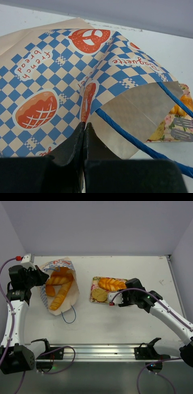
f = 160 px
The distance separating the spot at x=185, y=117 and the paper at x=73, y=106 is roughly 512 millimeters.
Checking the spot at x=185, y=117 against the paper at x=73, y=106, the one with less depth is the paper at x=73, y=106.
Between the spot at x=89, y=149 and the spot at x=182, y=17, the one that comes first in depth is the spot at x=89, y=149.
The nearer to the camera, of the spot at x=94, y=13 and the spot at x=57, y=93, is the spot at x=57, y=93.
In the real scene, the spot at x=94, y=13 and the spot at x=182, y=17 are separated by 372 millimeters, point to point.
